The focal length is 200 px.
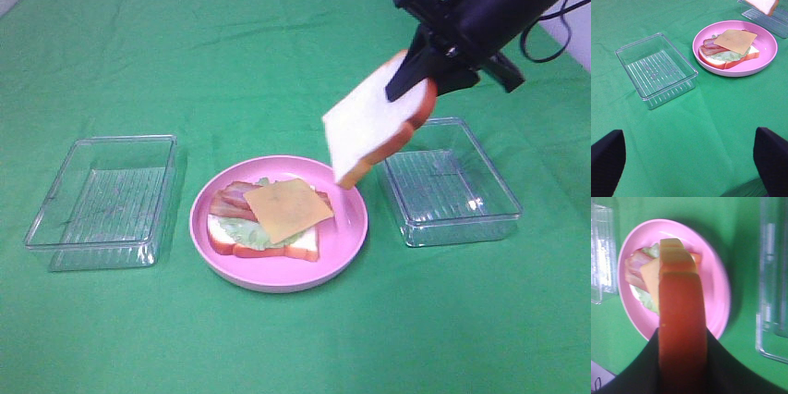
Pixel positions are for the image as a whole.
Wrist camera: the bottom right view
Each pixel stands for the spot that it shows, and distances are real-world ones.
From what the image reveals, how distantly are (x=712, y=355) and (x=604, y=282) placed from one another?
412 millimetres

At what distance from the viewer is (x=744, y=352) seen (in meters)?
0.306

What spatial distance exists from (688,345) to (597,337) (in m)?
0.502

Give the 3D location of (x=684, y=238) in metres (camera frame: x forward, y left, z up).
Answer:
(0.313, 0.007, 0.088)

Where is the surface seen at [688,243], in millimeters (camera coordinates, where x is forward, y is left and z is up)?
(311, 1, 79)

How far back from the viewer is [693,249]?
30.8cm

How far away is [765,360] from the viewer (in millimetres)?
291

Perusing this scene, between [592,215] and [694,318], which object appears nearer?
[694,318]

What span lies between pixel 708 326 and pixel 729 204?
6.97 inches

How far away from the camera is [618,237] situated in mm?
411

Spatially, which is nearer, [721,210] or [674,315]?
[674,315]

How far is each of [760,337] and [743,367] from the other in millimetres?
223

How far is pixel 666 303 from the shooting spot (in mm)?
80

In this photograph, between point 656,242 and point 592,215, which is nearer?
point 656,242

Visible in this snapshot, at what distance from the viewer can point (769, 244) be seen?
262mm

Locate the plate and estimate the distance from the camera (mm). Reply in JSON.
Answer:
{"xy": [716, 285], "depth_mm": 304}

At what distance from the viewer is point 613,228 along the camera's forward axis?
16.29 inches

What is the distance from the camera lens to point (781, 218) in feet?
0.823
